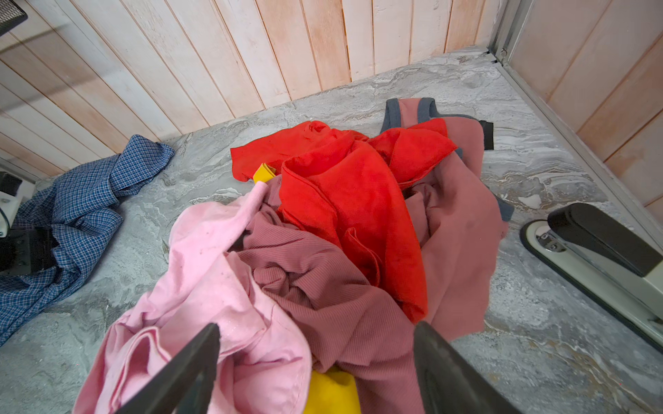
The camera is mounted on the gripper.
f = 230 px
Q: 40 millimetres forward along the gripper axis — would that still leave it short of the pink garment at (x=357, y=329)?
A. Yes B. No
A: A. Yes
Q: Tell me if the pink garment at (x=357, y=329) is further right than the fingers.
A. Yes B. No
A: A. Yes
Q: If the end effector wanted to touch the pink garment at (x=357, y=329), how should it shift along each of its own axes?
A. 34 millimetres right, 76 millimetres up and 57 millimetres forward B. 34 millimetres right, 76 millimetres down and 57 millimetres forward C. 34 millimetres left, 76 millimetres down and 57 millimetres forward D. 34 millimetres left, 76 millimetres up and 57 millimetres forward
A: B. 34 millimetres right, 76 millimetres down and 57 millimetres forward
